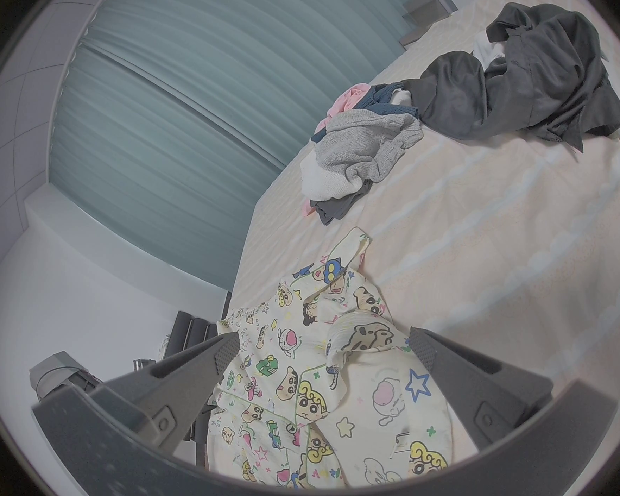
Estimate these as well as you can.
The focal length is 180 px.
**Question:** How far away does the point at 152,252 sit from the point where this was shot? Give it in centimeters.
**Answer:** ~164.7cm

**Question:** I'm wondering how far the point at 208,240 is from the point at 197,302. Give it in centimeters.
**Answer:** ~72.0cm

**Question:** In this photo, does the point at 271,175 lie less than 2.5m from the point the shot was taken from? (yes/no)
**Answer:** Yes

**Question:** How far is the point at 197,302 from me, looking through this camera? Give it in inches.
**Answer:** ~70.8in

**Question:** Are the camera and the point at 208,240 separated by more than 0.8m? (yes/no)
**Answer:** Yes

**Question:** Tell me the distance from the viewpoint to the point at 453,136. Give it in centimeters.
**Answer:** ~19.7cm

